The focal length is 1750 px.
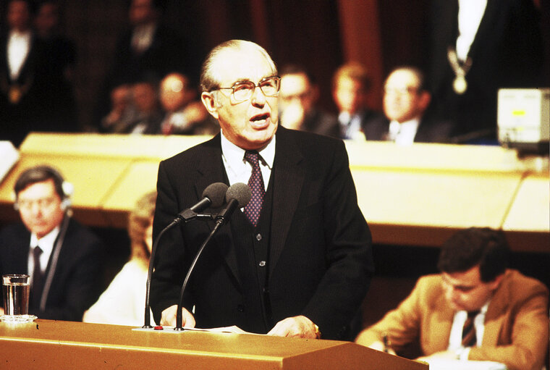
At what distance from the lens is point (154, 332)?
3883 mm

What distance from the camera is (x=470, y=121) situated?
9.78 m

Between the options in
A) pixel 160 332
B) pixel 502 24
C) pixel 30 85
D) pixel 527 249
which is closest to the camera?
pixel 160 332

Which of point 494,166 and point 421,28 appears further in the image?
point 421,28

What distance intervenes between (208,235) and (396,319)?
3209 millimetres

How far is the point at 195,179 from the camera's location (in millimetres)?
4625

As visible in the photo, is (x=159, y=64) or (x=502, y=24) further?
(x=159, y=64)

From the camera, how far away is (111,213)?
28.9 ft

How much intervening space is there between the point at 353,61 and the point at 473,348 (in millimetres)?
8850

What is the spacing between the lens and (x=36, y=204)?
8406 millimetres

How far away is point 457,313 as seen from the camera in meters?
7.09

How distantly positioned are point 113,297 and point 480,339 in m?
1.67

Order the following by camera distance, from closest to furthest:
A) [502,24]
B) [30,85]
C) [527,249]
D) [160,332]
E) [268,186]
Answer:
[160,332] → [268,186] → [527,249] → [502,24] → [30,85]

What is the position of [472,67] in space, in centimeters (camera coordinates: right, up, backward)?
(109, 65, -968)

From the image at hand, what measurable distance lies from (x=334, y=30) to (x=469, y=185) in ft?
27.8

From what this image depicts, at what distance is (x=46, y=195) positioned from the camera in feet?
27.6

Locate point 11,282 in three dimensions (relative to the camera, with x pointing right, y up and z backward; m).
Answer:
(-0.66, -0.24, -4.36)

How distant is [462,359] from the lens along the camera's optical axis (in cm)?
668

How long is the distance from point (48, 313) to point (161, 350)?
4404mm

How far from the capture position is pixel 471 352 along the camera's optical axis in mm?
6656

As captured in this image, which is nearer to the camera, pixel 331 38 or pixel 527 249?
pixel 527 249

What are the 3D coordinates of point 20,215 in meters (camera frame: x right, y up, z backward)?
(-1.30, -0.16, -8.93)

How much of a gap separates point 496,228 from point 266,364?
4.08 m
